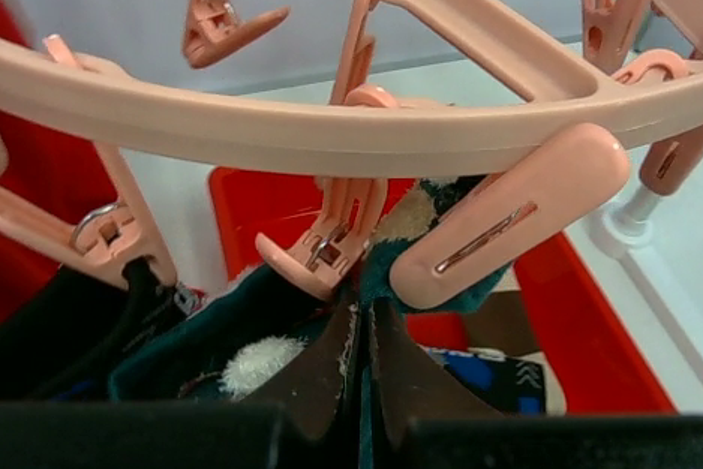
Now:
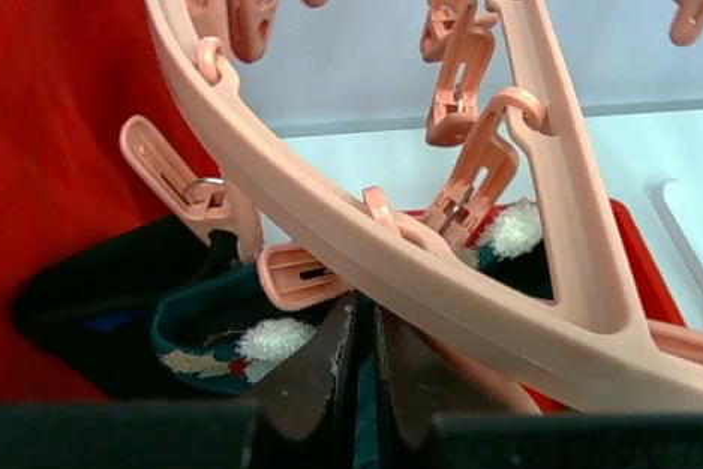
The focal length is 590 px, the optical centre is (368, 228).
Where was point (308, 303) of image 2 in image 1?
moved
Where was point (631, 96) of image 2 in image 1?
hidden
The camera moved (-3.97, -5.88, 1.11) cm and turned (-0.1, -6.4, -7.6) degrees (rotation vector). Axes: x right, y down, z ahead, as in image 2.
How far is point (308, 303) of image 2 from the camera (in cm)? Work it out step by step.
Match in image 1: it moved, so can't triangulate
Estimated depth ≈ 13.7 cm
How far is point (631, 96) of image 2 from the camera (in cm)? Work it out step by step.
Match in image 1: hidden, so can't triangulate
Estimated depth ≈ 78.7 cm
